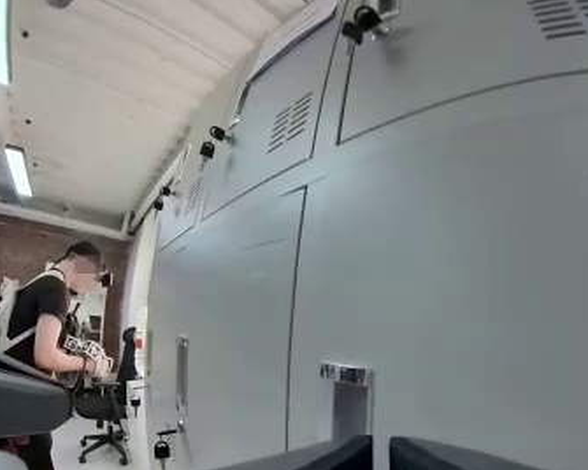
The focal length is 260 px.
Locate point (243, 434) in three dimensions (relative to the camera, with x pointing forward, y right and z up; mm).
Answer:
(214, -60, -180)

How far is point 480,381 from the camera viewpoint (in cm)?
8.7

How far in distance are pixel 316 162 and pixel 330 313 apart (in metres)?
0.14

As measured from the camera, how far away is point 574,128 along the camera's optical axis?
8.7cm

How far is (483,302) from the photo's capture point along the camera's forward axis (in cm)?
9.9

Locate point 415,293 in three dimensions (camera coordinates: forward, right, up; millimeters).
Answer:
(129, 64, -30)

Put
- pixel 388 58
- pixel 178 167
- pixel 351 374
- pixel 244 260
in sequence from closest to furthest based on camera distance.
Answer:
pixel 351 374 < pixel 388 58 < pixel 244 260 < pixel 178 167

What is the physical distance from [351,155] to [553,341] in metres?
0.18

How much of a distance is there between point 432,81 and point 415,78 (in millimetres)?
19

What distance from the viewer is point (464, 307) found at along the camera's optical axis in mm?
106

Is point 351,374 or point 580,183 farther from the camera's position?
point 351,374

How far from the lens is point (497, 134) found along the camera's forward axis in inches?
4.77

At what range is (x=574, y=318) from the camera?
6.5 centimetres

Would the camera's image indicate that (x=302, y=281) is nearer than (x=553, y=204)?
No

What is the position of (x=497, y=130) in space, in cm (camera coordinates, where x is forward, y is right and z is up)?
(12.2, 10.7, 6.7)

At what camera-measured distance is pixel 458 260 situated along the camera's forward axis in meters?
0.12

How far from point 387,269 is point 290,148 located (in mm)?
187

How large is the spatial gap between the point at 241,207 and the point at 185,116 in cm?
239.5

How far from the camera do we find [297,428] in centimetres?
16.5

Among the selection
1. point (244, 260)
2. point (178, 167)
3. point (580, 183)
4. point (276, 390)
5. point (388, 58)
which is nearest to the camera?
point (580, 183)

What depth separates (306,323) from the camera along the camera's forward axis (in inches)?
7.41

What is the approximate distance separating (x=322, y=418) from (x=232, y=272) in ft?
0.61

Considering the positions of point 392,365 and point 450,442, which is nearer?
point 450,442
